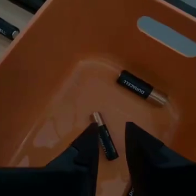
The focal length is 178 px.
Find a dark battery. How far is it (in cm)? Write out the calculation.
Location: (105, 136)
Endpoints: (94, 112), (113, 160)
Size in pixels = √((113 − 94)² + (160 − 112)²) = 52 px
Real size ≈ 4.3 cm
Depth = focal length × real size ÷ size in pixels = 178 × 4.3 ÷ 52 = 14.7 cm
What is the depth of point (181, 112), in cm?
16.1
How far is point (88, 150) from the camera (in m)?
0.070
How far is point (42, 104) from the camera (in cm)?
15.5
